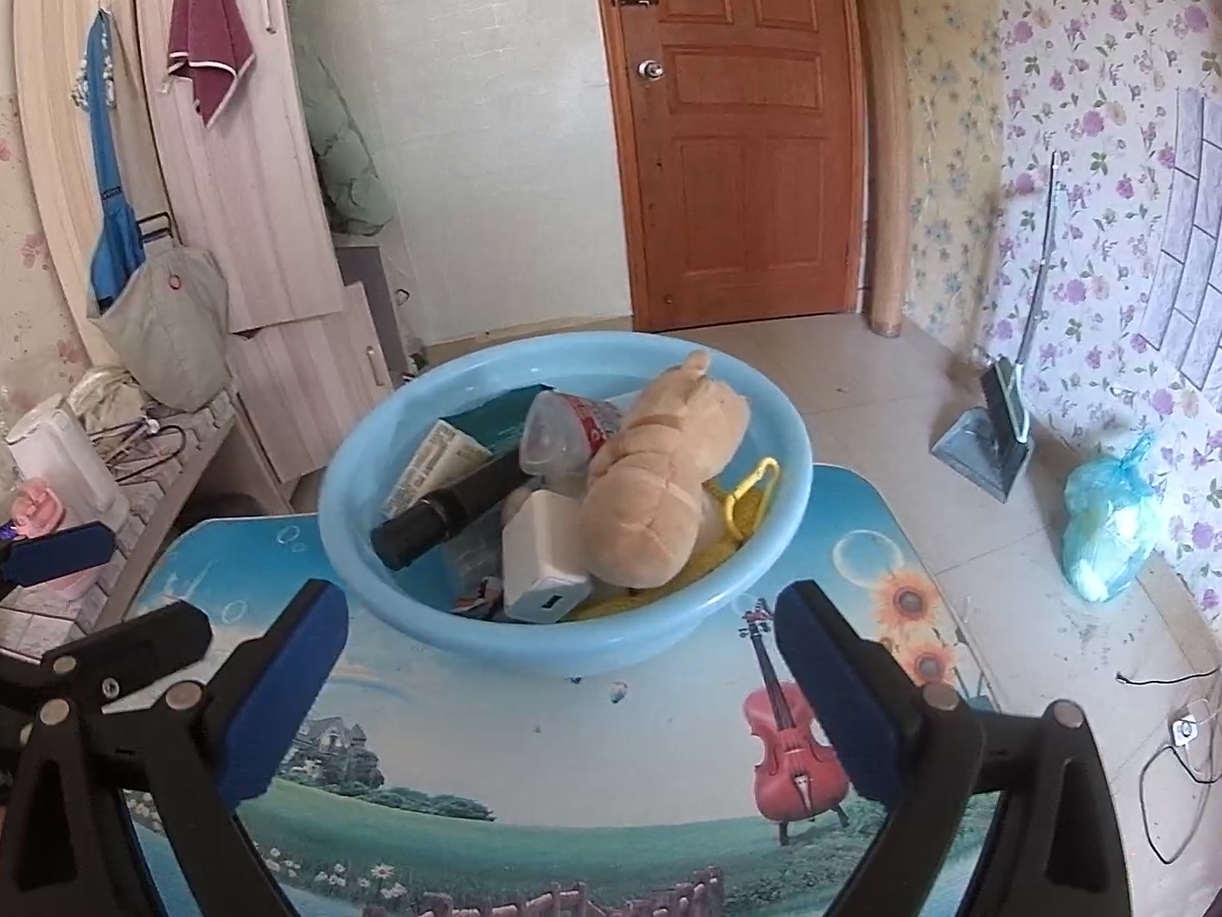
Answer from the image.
Question: When the maroon towel at pixel (209, 42) is dragged toward the photo's centre, which side of it leads, left or right?
Answer: right

Question: Would lifting the maroon towel at pixel (209, 42) straight up in the picture leave it on the right side of the image?
Answer: no

